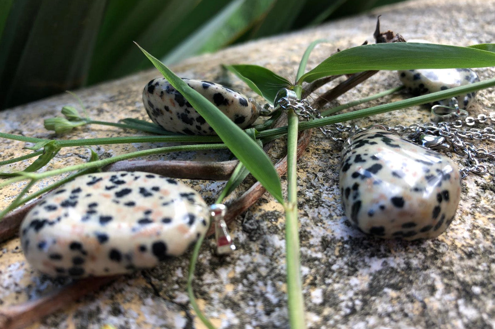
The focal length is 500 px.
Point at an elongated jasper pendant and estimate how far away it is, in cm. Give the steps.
Location: (397, 186)
Endpoints: (340, 157), (454, 215)
Size in pixels = √((454 - 340)² + (215 - 157)²) = 128 px
True size ≈ 2.0 cm
Distance from the camera = focal length · true size / size in pixels = 500 · 2.0 / 128 = 7.8 cm
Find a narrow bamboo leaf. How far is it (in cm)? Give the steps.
Location: (227, 132)
Endpoints: (137, 45), (283, 201)
Size in pixels = √((283 - 137)² + (201 - 45)²) = 214 px
True size ≈ 3.3 cm
Distance from the camera = focal length · true size / size in pixels = 500 · 3.3 / 214 = 7.7 cm
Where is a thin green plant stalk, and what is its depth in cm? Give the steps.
Location: (293, 229)
Endpoints: (290, 109), (295, 327)
Size in pixels = √((295 - 290)² + (327 - 109)²) = 218 px
True size ≈ 3.1 cm
Distance from the camera = focal length · true size / size in pixels = 500 · 3.1 / 218 = 7.1 cm
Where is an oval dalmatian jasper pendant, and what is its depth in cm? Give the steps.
Location: (112, 225)
Endpoints: (22, 240), (207, 207)
Size in pixels = √((207 - 22)² + (240 - 207)²) = 188 px
True size ≈ 2.6 cm
Distance from the camera = focal length · true size / size in pixels = 500 · 2.6 / 188 = 6.9 cm
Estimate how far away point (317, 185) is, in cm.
9.5
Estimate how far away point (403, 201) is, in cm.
7.7
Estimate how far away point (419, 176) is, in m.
0.080
